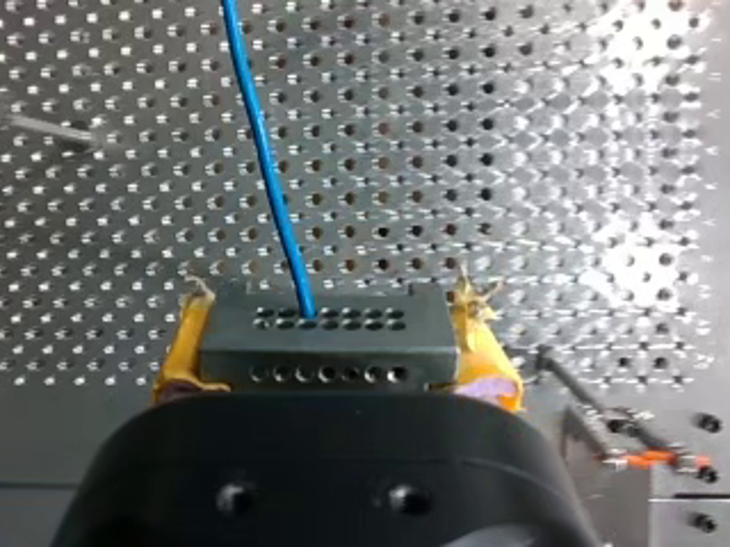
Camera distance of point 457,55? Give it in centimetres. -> around 40 cm
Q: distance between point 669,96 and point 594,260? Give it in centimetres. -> around 10 cm
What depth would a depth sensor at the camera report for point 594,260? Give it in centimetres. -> around 40 cm
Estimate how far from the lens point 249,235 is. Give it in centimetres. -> around 41 cm
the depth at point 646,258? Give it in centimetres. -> around 40 cm
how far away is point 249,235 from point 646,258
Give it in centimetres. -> around 23 cm
